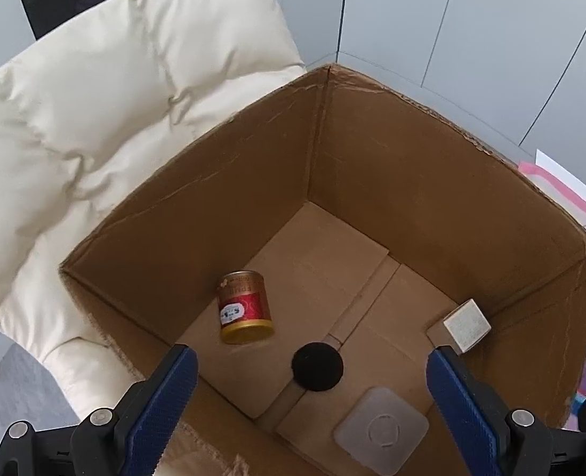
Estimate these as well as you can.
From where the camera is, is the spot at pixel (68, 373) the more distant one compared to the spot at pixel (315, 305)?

no

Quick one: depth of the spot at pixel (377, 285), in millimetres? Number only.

392

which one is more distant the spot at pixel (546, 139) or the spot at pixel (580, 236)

spot at pixel (546, 139)

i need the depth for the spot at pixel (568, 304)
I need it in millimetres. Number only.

200

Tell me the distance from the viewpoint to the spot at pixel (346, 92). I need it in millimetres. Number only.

280

